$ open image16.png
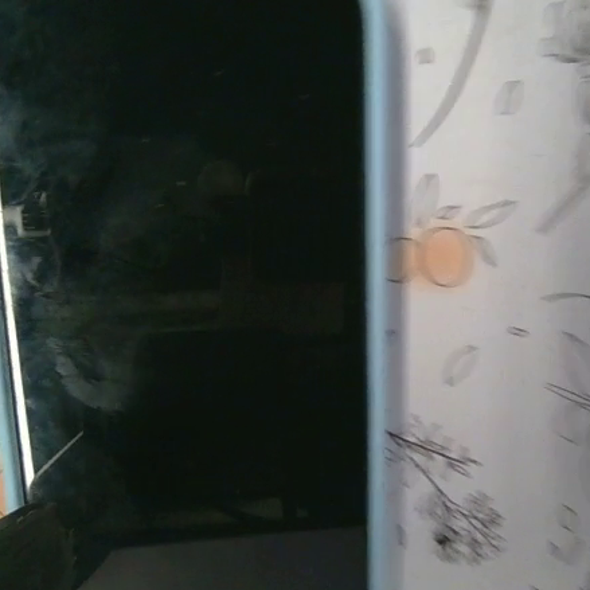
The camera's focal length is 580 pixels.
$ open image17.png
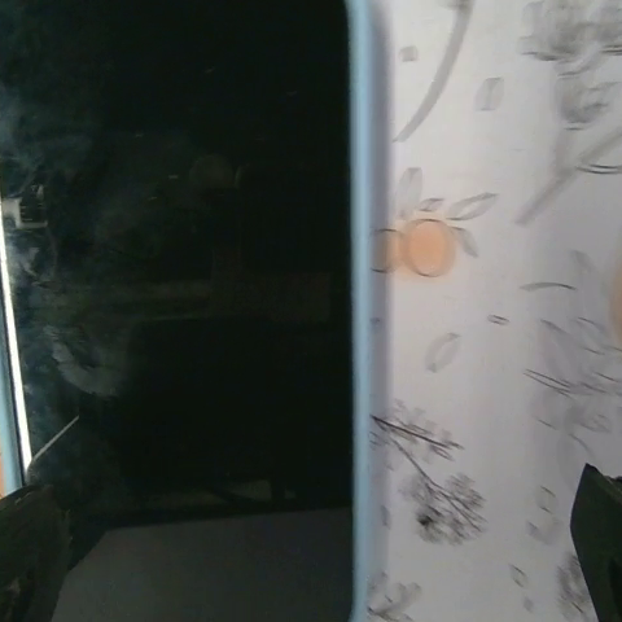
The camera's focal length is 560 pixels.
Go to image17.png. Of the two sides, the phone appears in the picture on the left.
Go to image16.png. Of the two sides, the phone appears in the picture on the left.
